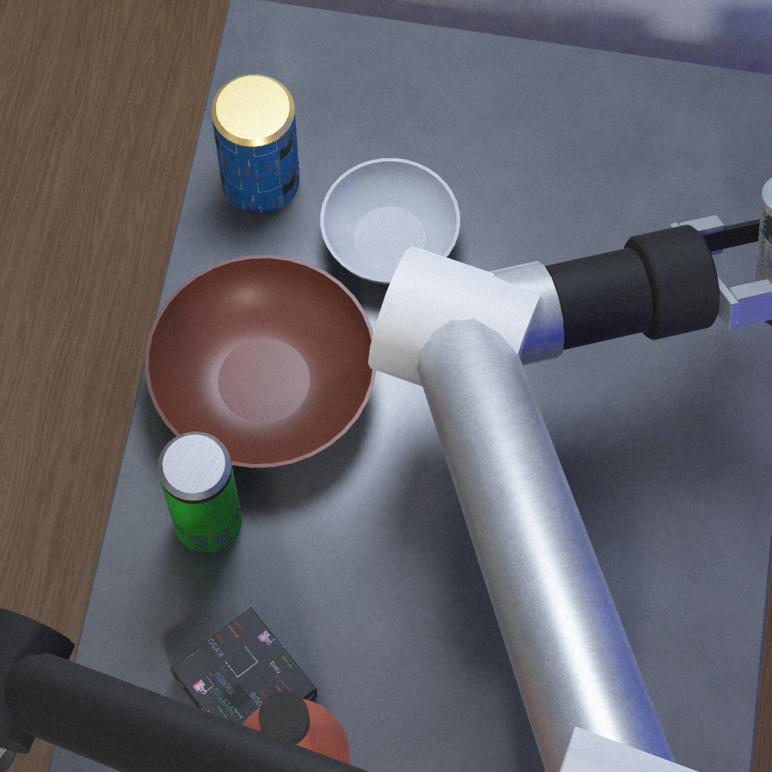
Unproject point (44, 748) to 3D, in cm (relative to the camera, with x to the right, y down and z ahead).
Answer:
(-41.0, 43.5, 223.8)

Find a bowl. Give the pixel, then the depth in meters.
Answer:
(261, 359), 1.516 meters

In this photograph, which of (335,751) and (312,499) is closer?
(335,751)

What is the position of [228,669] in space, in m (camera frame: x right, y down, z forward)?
(-0.118, 0.212, 1.393)

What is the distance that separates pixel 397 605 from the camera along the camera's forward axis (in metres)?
1.441

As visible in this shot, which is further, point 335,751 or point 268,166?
point 268,166

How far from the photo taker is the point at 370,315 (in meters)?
1.536

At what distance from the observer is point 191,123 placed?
101.29 inches

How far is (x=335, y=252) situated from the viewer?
1.526 m

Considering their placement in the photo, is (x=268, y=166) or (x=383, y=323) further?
(x=268, y=166)

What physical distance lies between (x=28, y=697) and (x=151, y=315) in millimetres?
1563

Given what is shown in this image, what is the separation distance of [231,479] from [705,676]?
0.393 metres

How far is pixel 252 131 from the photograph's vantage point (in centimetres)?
146.2

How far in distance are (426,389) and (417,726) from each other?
0.896 ft

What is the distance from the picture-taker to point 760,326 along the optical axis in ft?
5.039

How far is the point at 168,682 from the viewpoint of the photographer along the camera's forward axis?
141.6cm

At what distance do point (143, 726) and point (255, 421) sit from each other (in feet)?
2.045

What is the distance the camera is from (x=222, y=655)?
1.397 m
